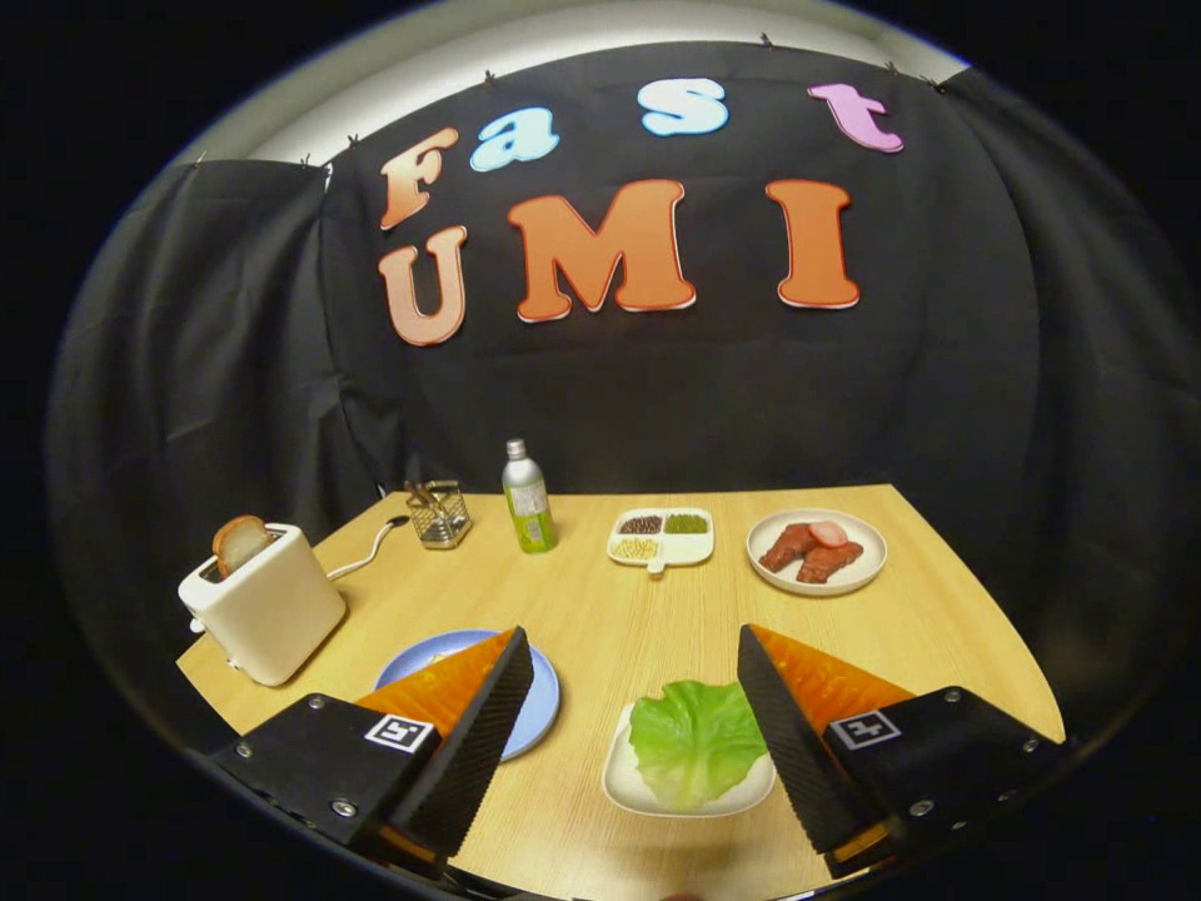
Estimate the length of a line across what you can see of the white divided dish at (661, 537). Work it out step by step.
Real size: about 17.1 cm
Edge pixels: (607, 540), (713, 540)
Apparent size = 713 - 607 = 106 px
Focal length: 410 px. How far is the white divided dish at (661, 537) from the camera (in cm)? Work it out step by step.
Distance from the camera = focal length * real size / apparent size = 410 * 17.1 / 106 = 66.1 cm
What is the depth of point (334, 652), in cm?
39.1
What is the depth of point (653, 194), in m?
0.638
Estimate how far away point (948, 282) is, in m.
0.581
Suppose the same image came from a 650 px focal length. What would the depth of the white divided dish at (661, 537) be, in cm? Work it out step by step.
Distance from the camera = focal length * real size / apparent size = 650 * 17.1 / 106 = 104.9 cm
